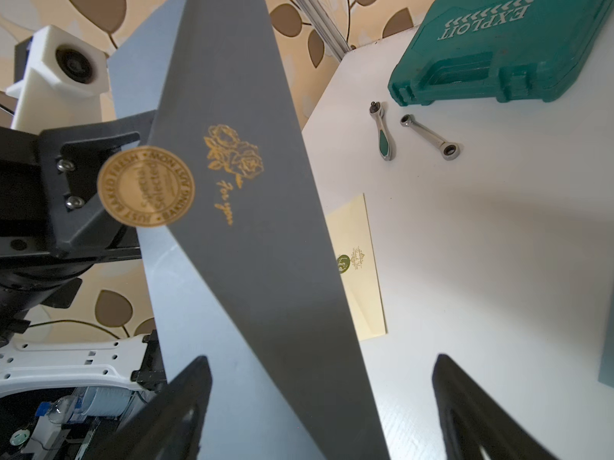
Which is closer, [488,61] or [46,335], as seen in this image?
[488,61]

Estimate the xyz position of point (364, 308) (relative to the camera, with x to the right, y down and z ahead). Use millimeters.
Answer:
(79, 98, 346)

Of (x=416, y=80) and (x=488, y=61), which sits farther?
(x=416, y=80)

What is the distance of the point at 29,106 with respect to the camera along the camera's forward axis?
0.587ft

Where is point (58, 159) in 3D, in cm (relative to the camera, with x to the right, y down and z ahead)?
(-14.5, -3.9, 15.7)

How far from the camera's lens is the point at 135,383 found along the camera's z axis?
361mm

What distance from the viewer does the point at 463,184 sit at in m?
0.315

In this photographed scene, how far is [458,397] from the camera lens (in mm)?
72

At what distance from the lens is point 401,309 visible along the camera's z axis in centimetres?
30.9

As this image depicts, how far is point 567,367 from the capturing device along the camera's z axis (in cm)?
19.6

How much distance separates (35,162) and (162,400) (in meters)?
0.167

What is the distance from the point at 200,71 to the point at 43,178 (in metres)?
0.125

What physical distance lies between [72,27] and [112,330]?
2.003 ft

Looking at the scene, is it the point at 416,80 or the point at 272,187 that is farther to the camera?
the point at 416,80

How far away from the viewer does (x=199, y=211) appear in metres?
0.103

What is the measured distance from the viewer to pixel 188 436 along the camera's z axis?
3.40 inches

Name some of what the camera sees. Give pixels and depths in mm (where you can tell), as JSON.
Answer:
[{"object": "ratchet", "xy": [383, 137], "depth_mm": 444}, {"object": "ring spanner", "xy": [429, 137]}, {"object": "round gold sticker", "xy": [146, 186], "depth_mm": 99}]

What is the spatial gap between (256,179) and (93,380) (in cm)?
40.5
